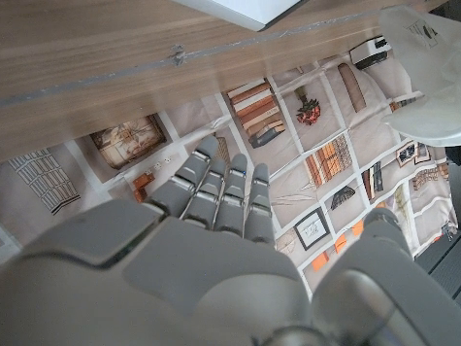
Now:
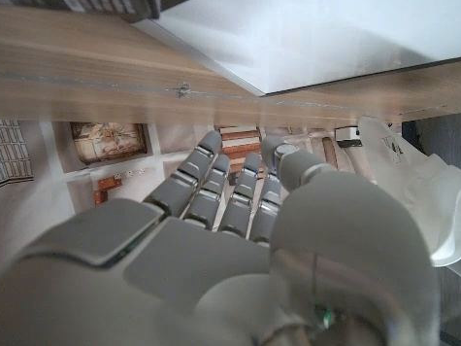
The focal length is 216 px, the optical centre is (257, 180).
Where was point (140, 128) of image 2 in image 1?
[152, 119]
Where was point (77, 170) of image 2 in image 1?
[112, 177]
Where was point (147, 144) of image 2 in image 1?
[164, 132]
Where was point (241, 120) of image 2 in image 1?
[246, 74]
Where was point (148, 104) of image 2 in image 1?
[150, 88]
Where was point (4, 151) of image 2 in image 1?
[47, 179]
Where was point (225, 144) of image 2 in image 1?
[238, 108]
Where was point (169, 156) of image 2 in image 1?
[188, 138]
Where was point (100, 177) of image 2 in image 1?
[133, 177]
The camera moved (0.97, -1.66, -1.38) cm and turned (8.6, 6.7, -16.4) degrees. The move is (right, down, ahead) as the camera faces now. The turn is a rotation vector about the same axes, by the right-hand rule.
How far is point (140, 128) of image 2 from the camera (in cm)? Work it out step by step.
Same point in image 1: (152, 119)
Lens distortion: small, but non-square pixels can throw off triangulation
Depth ≈ 51.4 cm
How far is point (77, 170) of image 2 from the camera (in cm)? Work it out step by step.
Same point in image 1: (112, 177)
Lens distortion: small
Without the rotation = (112, 177) rotated by (-8.6, -6.7, 16.4) degrees = (76, 162)
Shift in y = 162 - 170 = -8 px, too small to triangulate
Depth ≈ 46.0 cm
